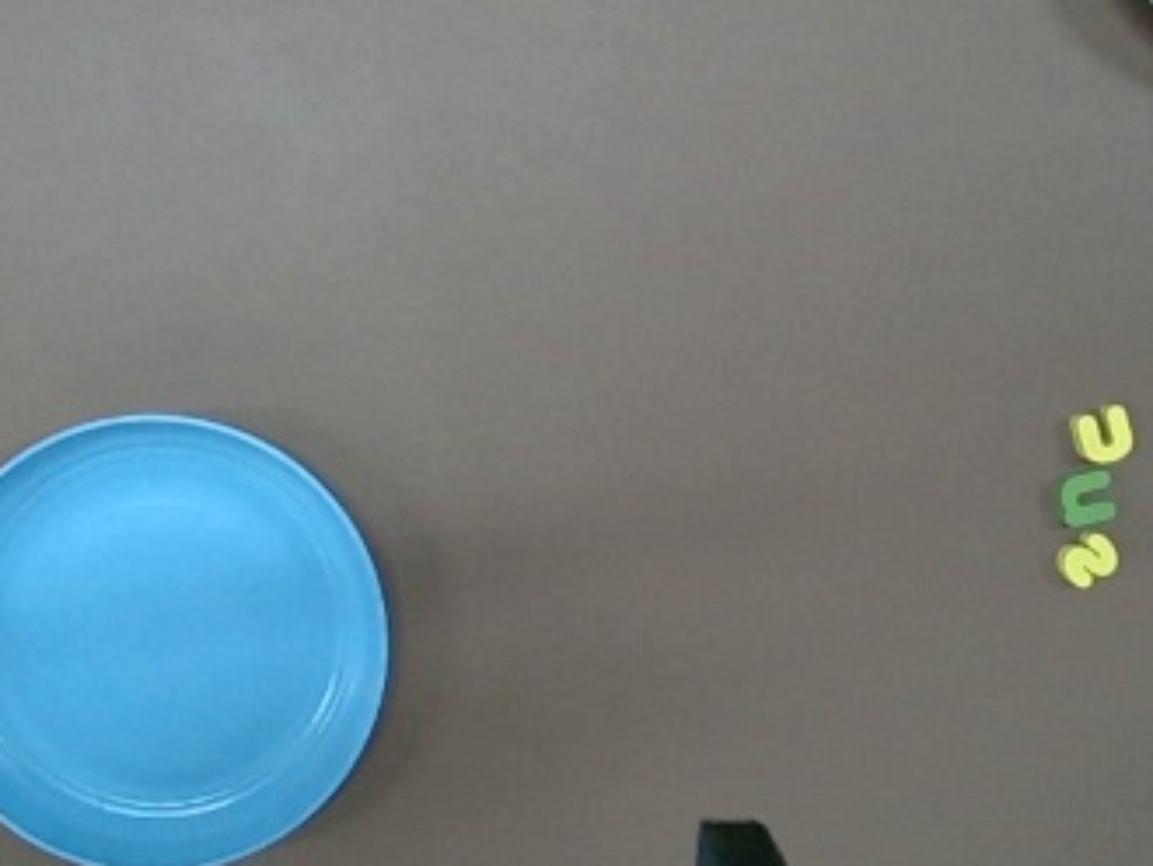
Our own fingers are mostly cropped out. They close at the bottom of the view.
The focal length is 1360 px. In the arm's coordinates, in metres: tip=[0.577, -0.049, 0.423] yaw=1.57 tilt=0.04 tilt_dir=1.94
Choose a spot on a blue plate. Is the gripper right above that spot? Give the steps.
Blue plate: at (155, 602)
Where the gripper would land: (330, 406)
Offset right in the image ~ -0.079 m
Offset up in the image ~ -0.083 m
Image right, in the arm's axes = (cos(yaw), sin(yaw)) = (cos(1.57), sin(1.57)) = (0.001, 1.000)
Image up, in the arm's axes = (-sin(yaw), cos(yaw)) = (-1.000, 0.001)
Move = offset right * image right + offset up * image up = -0.079 * (0.001, 1.000) + (-0.083) * (-1.000, 0.001) = (0.083, -0.079) m
Goal = tip + move = (0.577, -0.049) + (0.083, -0.079) = (0.660, -0.128) m
Distance to move = sqrt(0.083**2 + (-0.079)**2) = 0.115 m
Lined up (within 0.02 m)? 0.115 >= 0.02, so no
